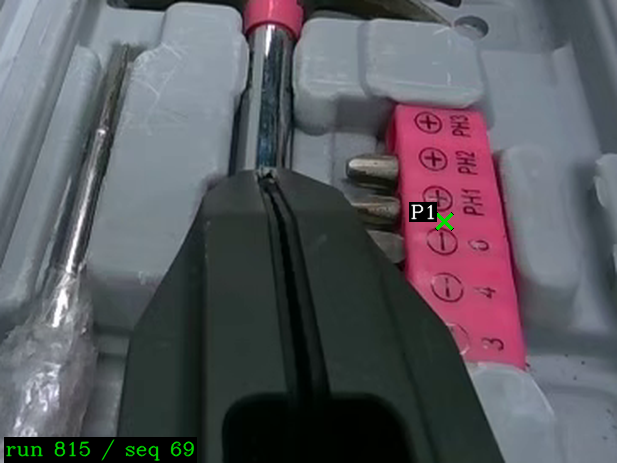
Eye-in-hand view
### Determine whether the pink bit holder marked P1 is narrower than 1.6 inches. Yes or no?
Yes

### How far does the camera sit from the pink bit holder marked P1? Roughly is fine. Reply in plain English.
Approximately 4 inches.

